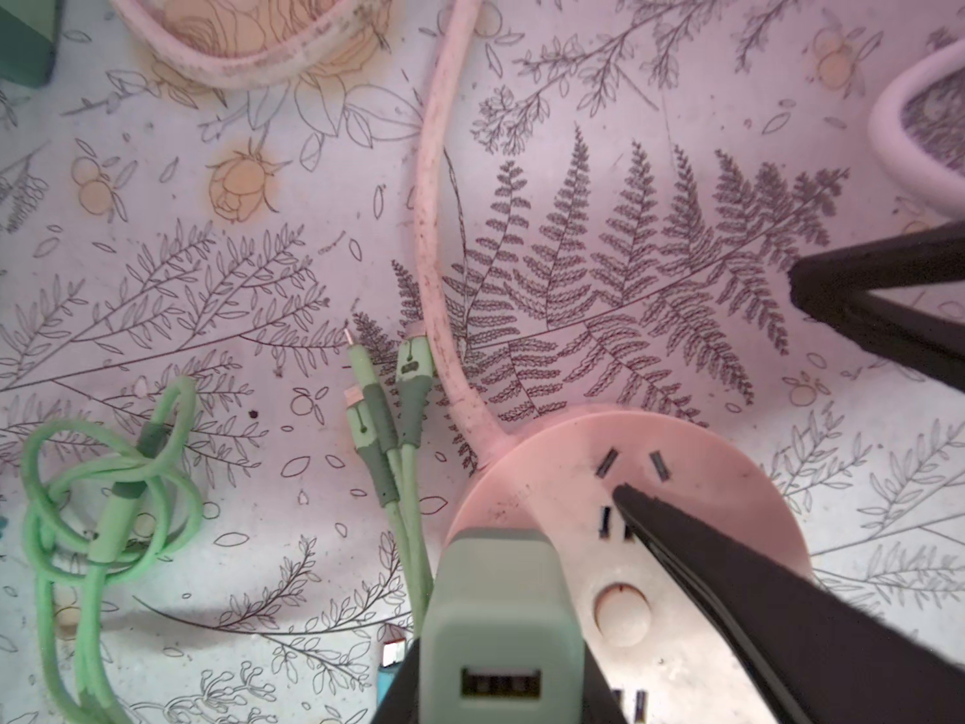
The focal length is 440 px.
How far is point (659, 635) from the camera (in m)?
0.103
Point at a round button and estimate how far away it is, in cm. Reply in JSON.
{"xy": [624, 614], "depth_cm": 10.3}
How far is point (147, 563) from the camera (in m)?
0.138
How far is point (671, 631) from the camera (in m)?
0.103
